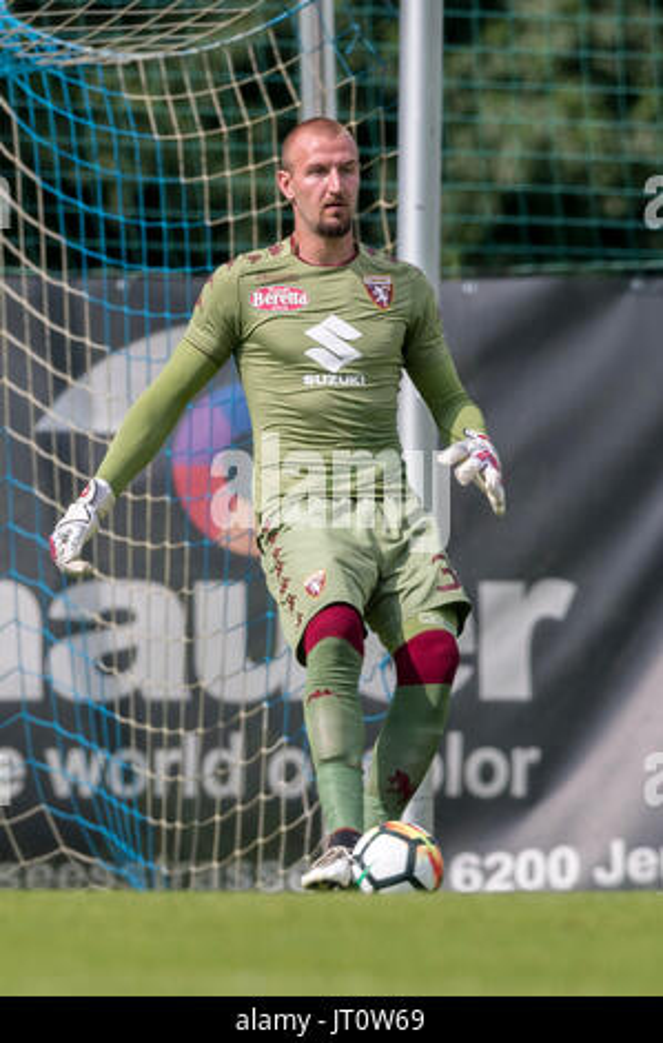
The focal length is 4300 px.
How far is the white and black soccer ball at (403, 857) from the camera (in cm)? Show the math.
Opposite edges: (352, 858), (442, 858)
Actual size ≈ 19.2 cm
Apparent size = 442 − 352 = 90 px
Distance = focal length × actual size / apparent size = 4300 × 19.2 / 90 = 917.3 cm
